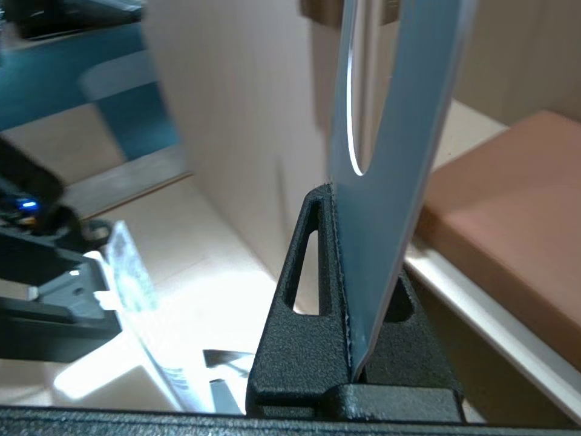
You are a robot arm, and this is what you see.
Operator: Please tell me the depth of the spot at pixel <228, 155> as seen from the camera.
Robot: Depth: 39.4 in.
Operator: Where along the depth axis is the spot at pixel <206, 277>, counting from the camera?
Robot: It's roughly 49.0 in from the lens.
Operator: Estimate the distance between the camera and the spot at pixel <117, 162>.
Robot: Its depth is about 65.1 in.
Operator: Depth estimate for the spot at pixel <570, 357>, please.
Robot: It's 21.6 in away.
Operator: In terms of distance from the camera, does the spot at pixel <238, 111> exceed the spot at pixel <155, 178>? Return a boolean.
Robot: False
